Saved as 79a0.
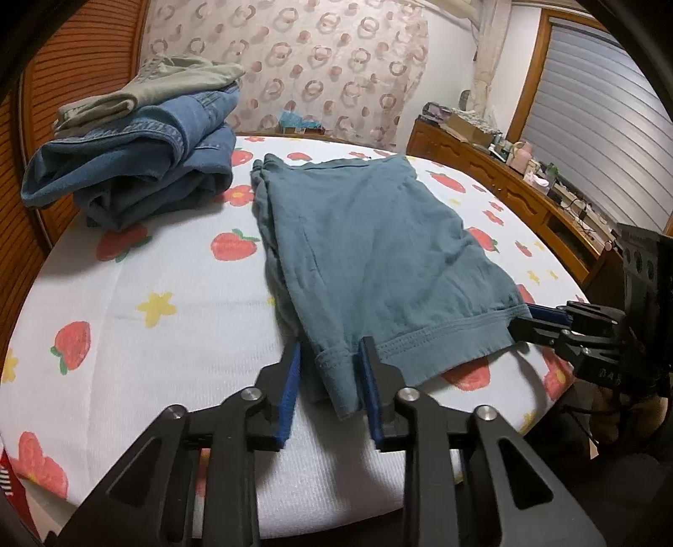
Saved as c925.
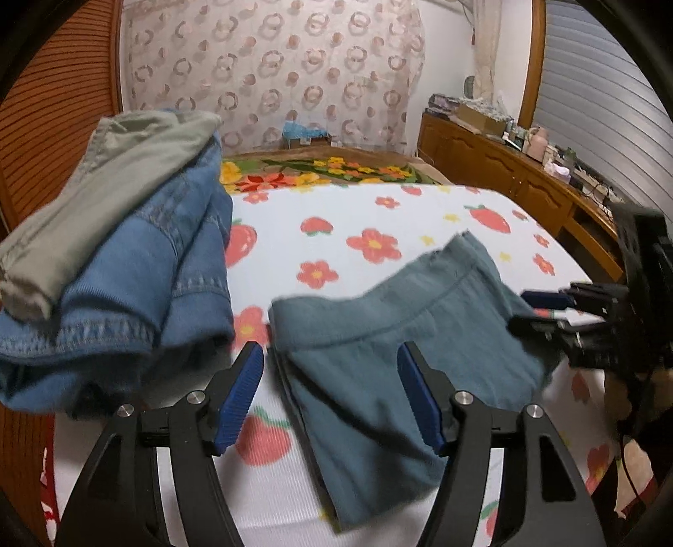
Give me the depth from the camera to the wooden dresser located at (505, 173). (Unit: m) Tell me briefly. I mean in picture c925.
1.22 metres from the camera.
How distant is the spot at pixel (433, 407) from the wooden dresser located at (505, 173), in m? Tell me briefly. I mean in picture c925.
~1.70 metres
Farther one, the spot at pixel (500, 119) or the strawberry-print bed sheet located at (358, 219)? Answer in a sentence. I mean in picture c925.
The spot at pixel (500, 119) is the more distant one.
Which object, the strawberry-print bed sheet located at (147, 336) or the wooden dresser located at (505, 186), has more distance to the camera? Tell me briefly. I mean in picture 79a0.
Looks like the wooden dresser.
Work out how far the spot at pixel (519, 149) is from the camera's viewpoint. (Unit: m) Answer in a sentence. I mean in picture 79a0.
The camera is 1.28 metres from the spot at pixel (519, 149).
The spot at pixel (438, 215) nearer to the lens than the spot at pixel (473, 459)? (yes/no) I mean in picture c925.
no
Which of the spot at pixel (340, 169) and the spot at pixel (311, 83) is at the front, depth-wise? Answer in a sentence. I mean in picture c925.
The spot at pixel (340, 169) is nearer.
